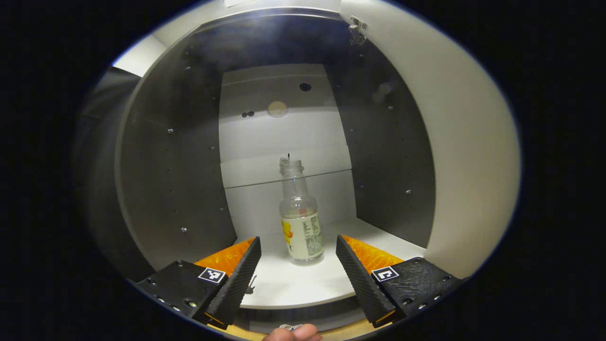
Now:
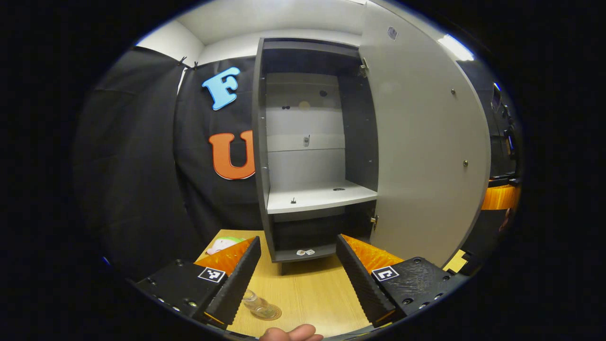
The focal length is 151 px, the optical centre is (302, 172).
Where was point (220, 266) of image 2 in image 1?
on the gripper
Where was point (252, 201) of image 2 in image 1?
hidden
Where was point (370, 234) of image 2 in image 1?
hidden
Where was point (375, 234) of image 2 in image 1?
hidden
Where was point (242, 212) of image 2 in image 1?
hidden
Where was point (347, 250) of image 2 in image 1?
on the gripper
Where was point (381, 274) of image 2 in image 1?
on the gripper
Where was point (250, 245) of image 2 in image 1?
on the gripper
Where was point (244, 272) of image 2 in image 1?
on the gripper
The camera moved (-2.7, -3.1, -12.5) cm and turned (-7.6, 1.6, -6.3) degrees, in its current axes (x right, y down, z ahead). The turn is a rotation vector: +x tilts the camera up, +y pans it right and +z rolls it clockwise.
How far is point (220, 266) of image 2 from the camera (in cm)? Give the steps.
Match in image 1: it moves with the camera, so can't triangulate
Depth ≈ 7.8 cm
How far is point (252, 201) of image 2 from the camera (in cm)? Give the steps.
Match in image 1: hidden, so can't triangulate
Depth ≈ 77.8 cm
